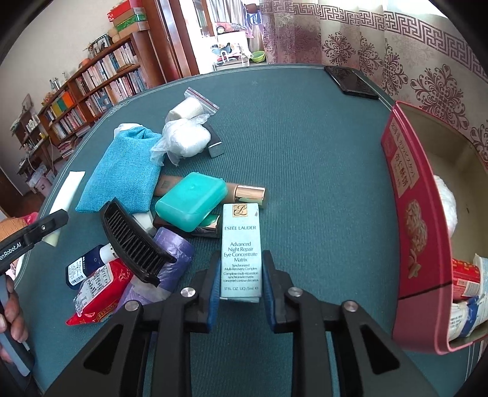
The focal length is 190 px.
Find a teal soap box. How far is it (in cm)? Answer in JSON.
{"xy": [192, 199], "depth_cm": 13.1}
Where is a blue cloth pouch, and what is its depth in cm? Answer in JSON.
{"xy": [126, 174], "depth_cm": 16.1}
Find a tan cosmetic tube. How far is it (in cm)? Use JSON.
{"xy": [238, 193], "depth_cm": 15.2}
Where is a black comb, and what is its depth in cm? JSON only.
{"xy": [133, 244], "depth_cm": 11.0}
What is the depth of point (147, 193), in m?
0.161
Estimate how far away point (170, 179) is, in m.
0.187
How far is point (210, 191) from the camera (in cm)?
13.6
